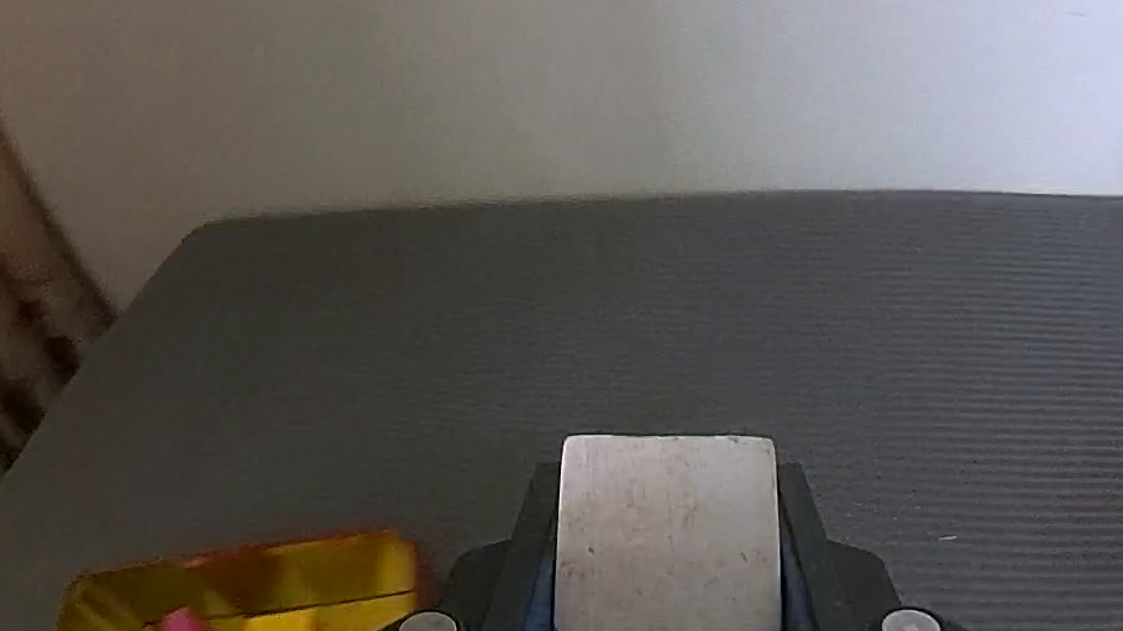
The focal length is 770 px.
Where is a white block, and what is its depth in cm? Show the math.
Position in the image: (665, 525)
Opposite edges: (556, 546), (780, 548)
Apparent span = √((780 - 556)² + (548 - 546)²) = 224 px
Physical span ≈ 2.8 cm
Depth = focal length · physical span / apparent span = 770 · 2.8 / 224 = 9.6 cm
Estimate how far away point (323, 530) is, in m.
0.307
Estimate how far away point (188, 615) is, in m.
0.237
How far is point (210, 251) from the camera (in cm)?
51.1
